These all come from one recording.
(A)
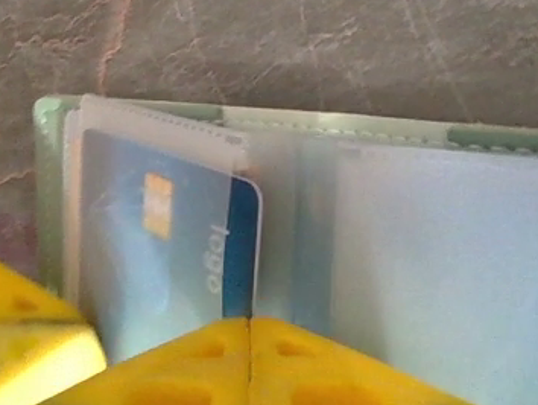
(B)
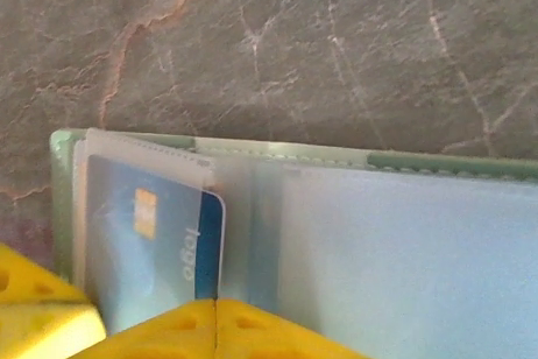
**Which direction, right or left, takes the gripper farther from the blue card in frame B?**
right

